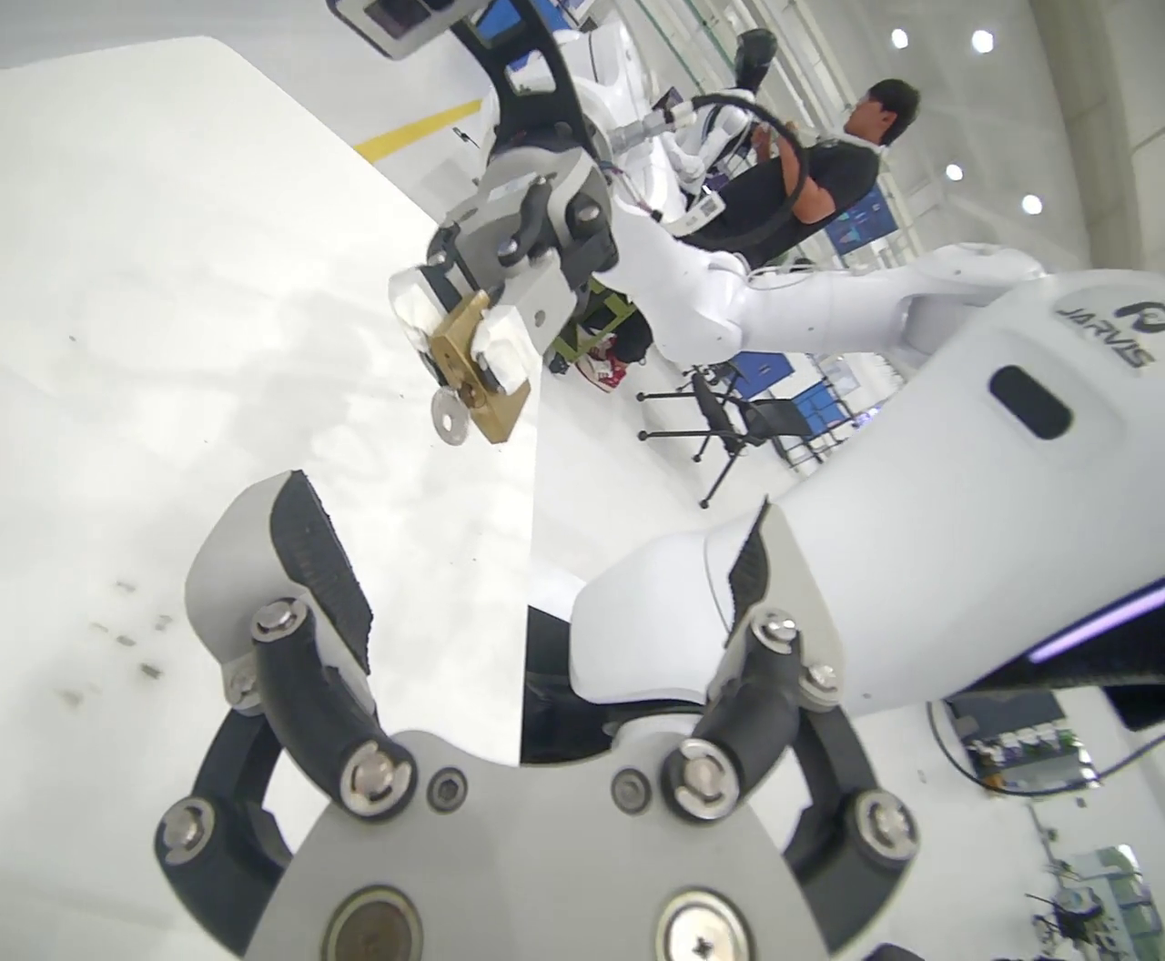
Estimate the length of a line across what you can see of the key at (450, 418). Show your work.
Real size ≈ 1.8 cm
Opposite edges: (444, 389), (457, 445)
Size in pixels = √((457 - 444)² + (445 - 389)²) = 57 px
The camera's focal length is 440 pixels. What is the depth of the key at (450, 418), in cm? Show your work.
Distance from the camera = focal length × real size / size in pixels = 440 × 1.8 / 57 = 13.9 cm
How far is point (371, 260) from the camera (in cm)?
50.6
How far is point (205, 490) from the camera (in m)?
0.265
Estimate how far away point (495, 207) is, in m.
0.177
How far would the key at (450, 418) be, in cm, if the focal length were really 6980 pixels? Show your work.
Distance from the camera = focal length × real size / size in pixels = 6980 × 1.8 / 57 = 220.4 cm
